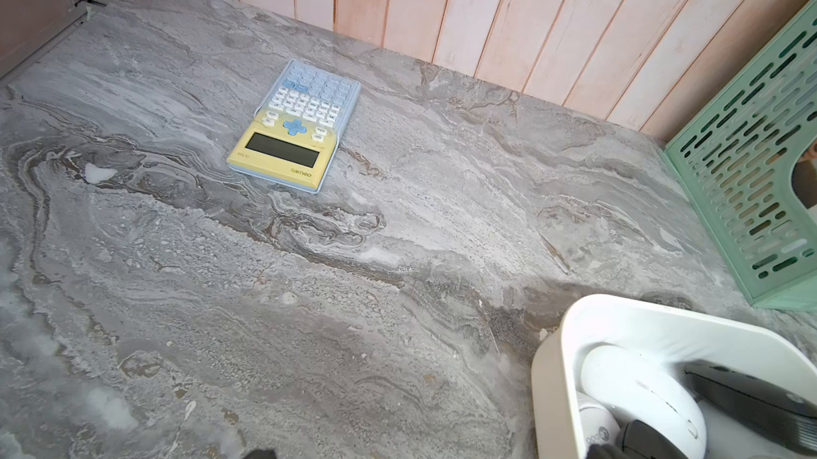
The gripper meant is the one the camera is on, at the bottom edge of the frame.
distance left right from fingers to the black mouse at (761, 404) in millimetres?
249 millimeters to the right

distance left right from fingers to the oval white mouse at (641, 394) in millimetres?
164 millimeters to the right

What is the depth gap between the gripper fingertips and the oval white mouse at (641, 394), along the approach direction only in millimetres?
about 124 millimeters

